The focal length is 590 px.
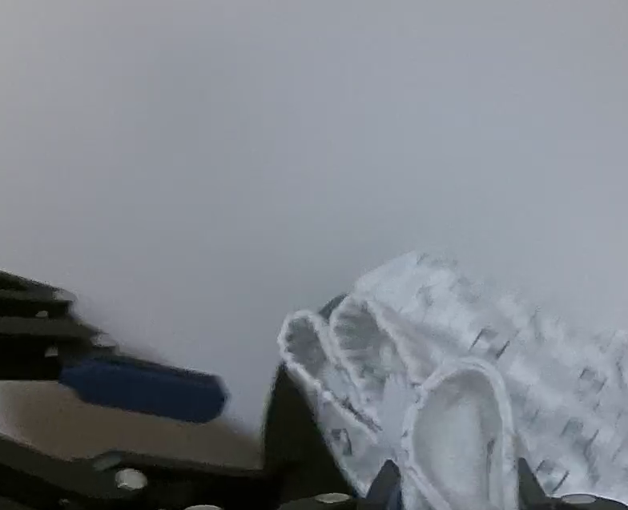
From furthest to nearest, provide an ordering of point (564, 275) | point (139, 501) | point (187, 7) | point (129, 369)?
point (564, 275), point (187, 7), point (129, 369), point (139, 501)

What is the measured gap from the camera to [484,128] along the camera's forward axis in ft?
0.786

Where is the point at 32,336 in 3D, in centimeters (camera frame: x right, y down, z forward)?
(-9.0, 2.3, 17.1)

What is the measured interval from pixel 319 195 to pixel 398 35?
0.073 m

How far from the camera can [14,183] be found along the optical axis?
240 millimetres

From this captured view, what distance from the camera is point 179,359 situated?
271mm

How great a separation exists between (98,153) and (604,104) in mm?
219

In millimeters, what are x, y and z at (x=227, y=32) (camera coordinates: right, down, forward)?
(-37, -88, 225)

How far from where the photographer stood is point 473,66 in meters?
0.231

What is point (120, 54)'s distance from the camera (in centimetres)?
22.5

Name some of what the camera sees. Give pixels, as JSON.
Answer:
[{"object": "white garment", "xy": [603, 387]}]

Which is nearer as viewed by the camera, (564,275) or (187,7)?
(187,7)

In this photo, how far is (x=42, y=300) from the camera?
7.53 inches

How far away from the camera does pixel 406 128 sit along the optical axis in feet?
0.785

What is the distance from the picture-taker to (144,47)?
22.5 cm

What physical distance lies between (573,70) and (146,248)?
0.199 metres

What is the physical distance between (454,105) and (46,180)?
176mm

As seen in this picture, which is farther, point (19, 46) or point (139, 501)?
point (19, 46)
